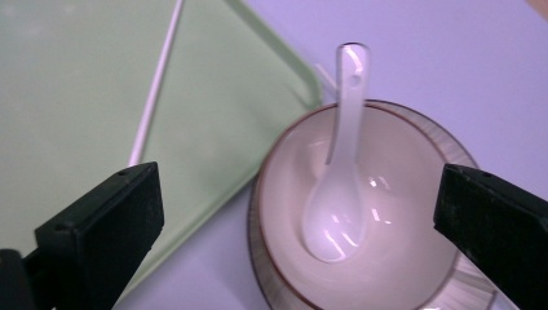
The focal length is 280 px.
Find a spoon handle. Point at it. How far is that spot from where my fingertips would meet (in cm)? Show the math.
Where the fingertips would meet: at (295, 171), depth: about 11.2 cm
Spoon handle: at (353, 54), depth: about 15.0 cm
Ahead = object depth - fingertip depth = 15.0 - 11.2 = 3.8 cm
Right of the fingertips: about 3.4 cm
Down from the fingertips: about -6.0 cm
Straight-line distance = sqrt(ahead^2 + right^2 + down^2) = sqrt(3.8^2 + 3.4^2 + (-6.0)^2) = 7.9 cm
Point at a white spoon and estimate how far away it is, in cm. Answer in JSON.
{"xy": [334, 222], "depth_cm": 18.6}
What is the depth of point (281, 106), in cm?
22.7
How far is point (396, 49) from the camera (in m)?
0.258
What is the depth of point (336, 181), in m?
0.177
